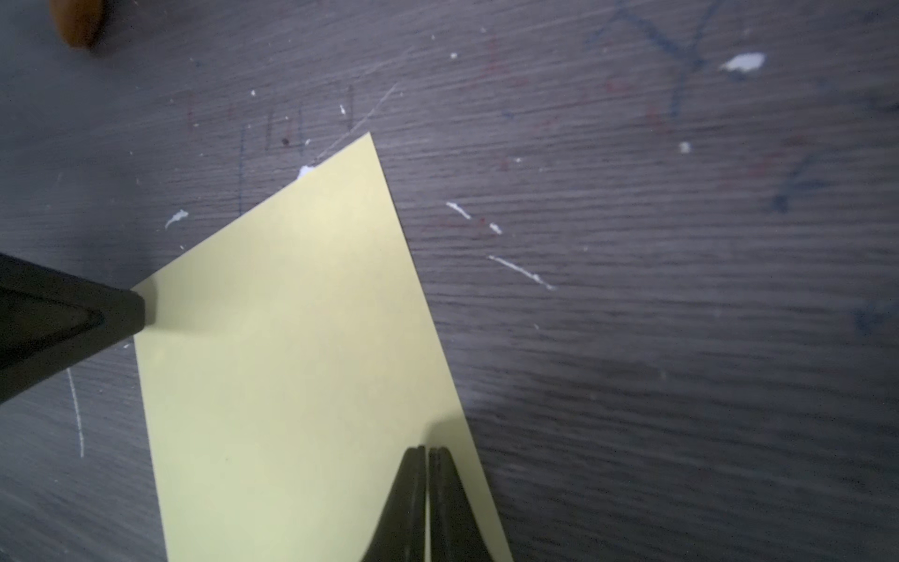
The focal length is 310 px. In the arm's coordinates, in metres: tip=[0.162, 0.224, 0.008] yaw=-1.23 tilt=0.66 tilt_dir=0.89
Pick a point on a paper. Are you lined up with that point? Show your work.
Paper: at (295, 371)
Spot straight below the gripper: (437, 462)
Offset right in the image ≈ -0.056 m
Offset up in the image ≈ 0.022 m
Image right, in the arm's axes = (cos(yaw), sin(yaw)) = (cos(-1.23), sin(-1.23)) = (0.334, -0.942)
Image up, in the arm's axes = (-sin(yaw), cos(yaw)) = (0.942, 0.334)
Move = offset right × image right + offset up × image up = -0.056 × (0.334, -0.942) + 0.022 × (0.942, 0.334) = (0.002, 0.060) m
New position = tip + move = (0.162, 0.224) + (0.002, 0.060) = (0.164, 0.284) m
Distance to move = √(0.002² + 0.060²) = 0.060 m
Lined up (within 0.02 m)? 0.060 ≥ 0.02, so no
